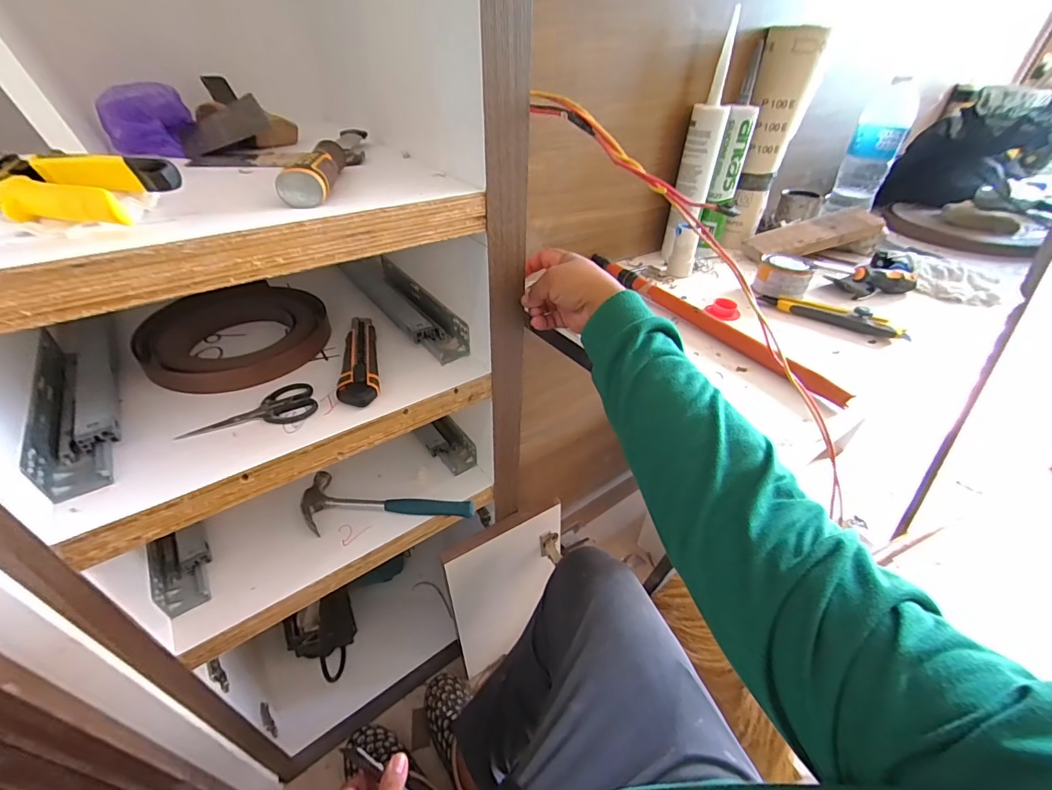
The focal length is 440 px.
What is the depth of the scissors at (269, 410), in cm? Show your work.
Opposite edges: (177, 439), (315, 399)
Physical size parallel to the image plane ≈ 16.0 cm
Size in pixels = √((315 − 177)² + (439 − 399)²) = 144 px
Distance from the camera = focal length × physical size / size in pixels = 440 × 16.0 / 144 = 48.9 cm
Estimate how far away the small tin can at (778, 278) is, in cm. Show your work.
Opposite edges: (755, 276), (813, 276)
Physical size parallel to the image plane ≈ 8.4 cm
Size in pixels = 813 − 755 = 58 px
Distance from the camera = focal length × physical size / size in pixels = 440 × 8.4 / 58 = 63.7 cm
